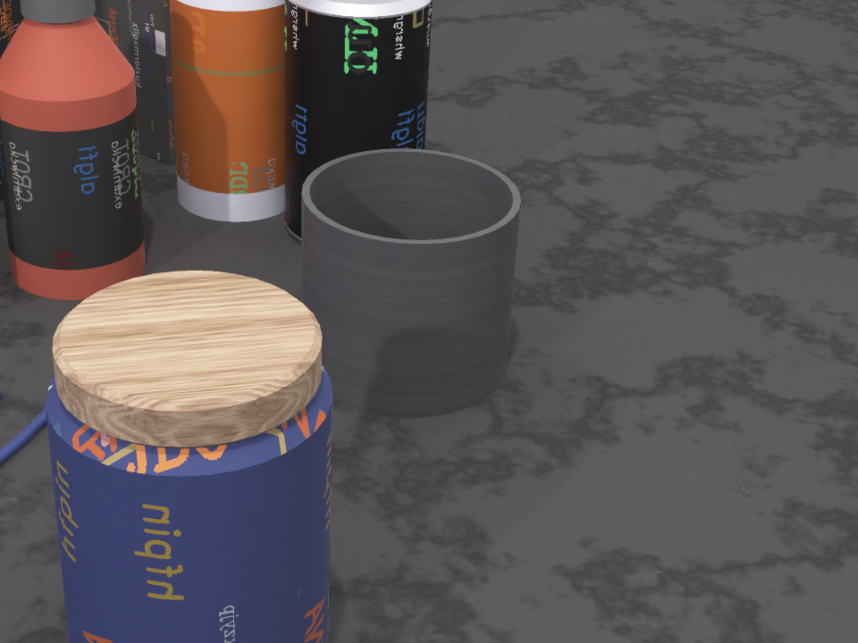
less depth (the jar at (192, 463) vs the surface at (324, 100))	jar at (192, 463)
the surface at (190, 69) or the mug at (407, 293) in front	mug at (407, 293)
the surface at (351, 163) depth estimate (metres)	0.614
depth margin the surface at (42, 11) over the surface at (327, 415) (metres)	0.193
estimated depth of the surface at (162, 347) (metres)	0.399
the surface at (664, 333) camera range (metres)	0.656
